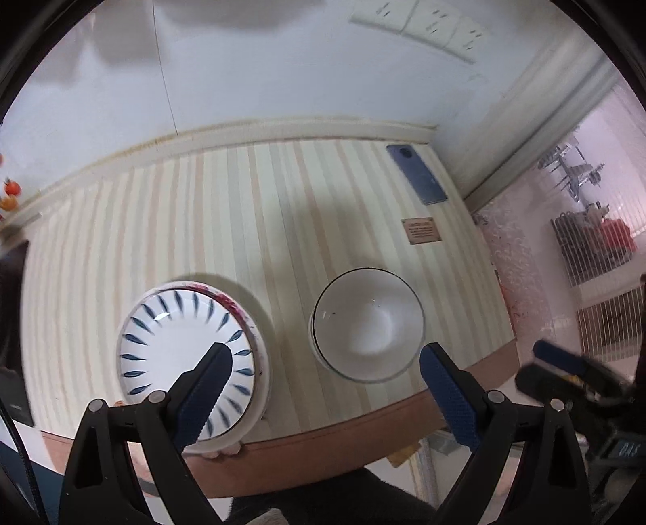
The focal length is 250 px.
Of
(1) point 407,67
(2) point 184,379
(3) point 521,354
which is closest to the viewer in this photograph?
(2) point 184,379

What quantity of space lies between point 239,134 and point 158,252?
0.24 meters

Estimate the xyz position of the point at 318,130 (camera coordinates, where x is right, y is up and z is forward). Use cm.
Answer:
(-0.8, 26.5, 41.3)

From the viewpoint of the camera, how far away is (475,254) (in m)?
0.41

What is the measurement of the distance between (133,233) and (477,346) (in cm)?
60.1

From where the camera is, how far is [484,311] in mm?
379

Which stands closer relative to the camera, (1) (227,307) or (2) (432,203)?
(1) (227,307)

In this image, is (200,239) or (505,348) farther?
(505,348)

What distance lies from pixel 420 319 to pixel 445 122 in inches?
19.28

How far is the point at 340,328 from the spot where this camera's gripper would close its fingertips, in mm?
174

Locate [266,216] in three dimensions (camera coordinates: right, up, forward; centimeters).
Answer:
(-8.4, 8.1, 35.5)

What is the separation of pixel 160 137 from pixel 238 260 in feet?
0.90

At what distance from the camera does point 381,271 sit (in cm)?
25.0

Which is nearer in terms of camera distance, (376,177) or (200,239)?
(200,239)

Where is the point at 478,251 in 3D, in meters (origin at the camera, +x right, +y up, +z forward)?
(0.308, 0.039, 0.419)

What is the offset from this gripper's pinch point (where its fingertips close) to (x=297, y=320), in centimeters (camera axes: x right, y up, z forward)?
(-3.3, -3.0, 18.4)

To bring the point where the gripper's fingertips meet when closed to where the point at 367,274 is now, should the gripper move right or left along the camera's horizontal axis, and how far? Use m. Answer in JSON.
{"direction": "right", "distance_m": 0.046}

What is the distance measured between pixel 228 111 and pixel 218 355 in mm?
393

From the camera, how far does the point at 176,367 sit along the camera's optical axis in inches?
9.97

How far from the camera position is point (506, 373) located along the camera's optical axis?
1.142ft

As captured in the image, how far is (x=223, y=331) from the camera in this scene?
0.27 m

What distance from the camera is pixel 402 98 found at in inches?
14.72

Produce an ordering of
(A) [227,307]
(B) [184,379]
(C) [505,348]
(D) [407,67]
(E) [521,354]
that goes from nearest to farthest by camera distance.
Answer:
(B) [184,379] → (A) [227,307] → (D) [407,67] → (C) [505,348] → (E) [521,354]

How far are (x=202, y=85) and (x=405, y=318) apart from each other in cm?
42.6

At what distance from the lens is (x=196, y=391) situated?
7.4 cm

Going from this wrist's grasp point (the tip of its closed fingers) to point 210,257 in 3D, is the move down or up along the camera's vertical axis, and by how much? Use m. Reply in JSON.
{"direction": "up", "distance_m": 0.054}

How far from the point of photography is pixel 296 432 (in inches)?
10.42
